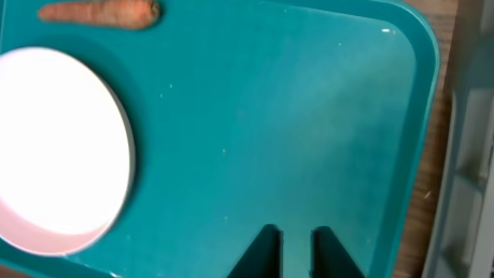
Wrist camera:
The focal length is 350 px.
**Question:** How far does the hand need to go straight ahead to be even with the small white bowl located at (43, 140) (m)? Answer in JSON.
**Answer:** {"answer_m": 0.214}

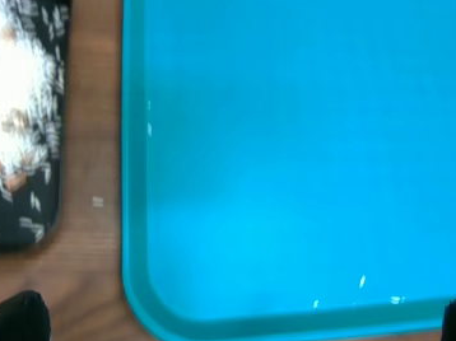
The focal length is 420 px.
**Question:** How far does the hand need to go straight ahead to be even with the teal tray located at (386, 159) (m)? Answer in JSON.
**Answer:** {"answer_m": 0.200}

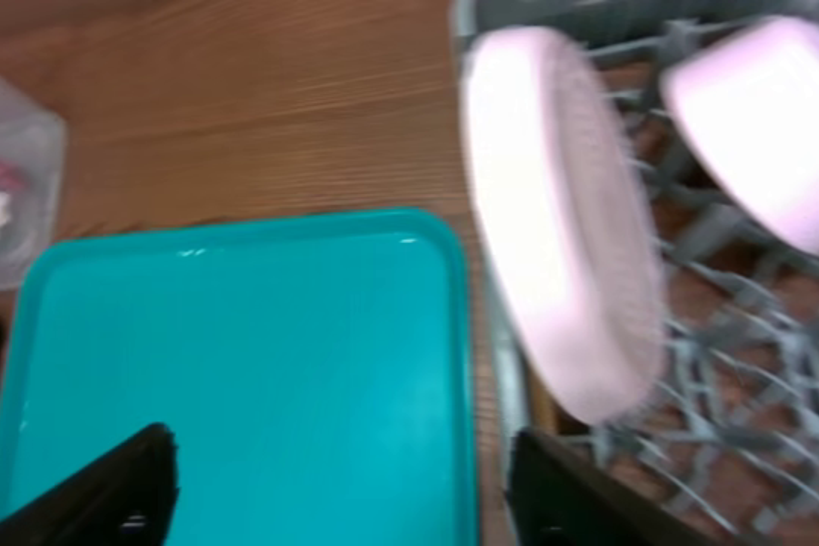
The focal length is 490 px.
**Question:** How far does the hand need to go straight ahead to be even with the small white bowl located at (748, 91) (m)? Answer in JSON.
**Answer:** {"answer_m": 0.153}

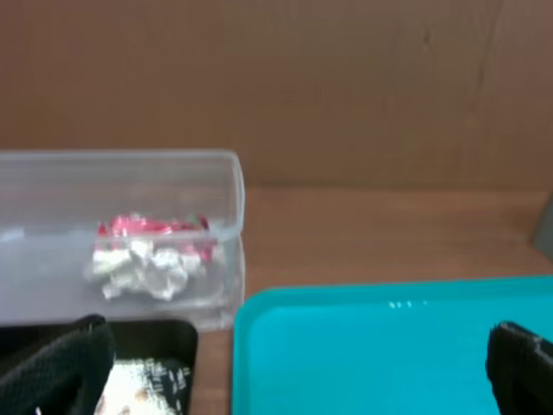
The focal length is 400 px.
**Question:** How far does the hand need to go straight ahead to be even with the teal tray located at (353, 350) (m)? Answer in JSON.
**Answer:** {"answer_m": 0.194}

